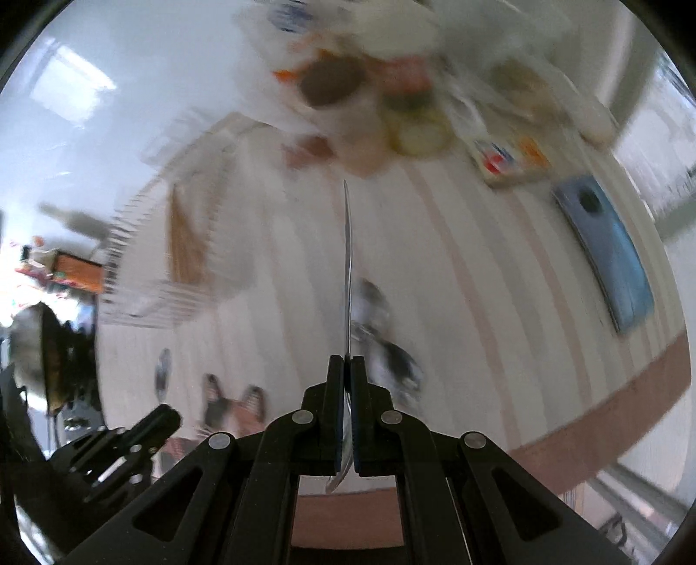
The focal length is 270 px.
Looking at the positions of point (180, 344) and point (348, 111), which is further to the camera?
point (180, 344)

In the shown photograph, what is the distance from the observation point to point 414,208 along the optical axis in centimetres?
24.2

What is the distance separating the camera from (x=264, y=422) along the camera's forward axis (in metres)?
0.25

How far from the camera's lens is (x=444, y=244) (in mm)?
228

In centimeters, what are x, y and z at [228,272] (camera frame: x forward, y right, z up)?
(29.5, -14.0, 2.7)

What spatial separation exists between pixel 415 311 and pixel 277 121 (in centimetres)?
23.2

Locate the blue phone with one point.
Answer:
(609,256)

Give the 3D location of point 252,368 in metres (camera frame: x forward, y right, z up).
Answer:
(0.263, -0.100, -0.076)

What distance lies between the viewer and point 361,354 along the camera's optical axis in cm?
23.2

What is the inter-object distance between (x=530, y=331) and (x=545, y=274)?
55 mm

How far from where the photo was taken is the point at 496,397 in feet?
0.63

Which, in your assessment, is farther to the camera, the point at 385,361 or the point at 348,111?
the point at 385,361

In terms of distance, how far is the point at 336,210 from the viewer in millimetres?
267

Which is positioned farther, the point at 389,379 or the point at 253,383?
the point at 253,383

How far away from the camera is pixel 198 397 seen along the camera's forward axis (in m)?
0.28

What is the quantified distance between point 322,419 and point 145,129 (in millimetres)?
434

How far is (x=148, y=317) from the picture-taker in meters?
0.24

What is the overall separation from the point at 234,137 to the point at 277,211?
178 mm
